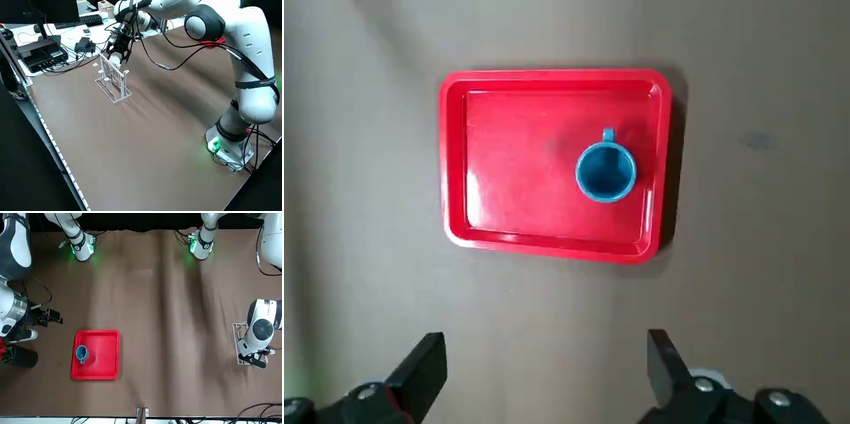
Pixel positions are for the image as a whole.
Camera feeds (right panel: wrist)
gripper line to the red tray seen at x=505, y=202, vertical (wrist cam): Up by 2.6 cm
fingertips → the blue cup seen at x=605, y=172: 36.4 cm
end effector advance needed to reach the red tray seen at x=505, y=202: 39.3 cm
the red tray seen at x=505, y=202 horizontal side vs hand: Left
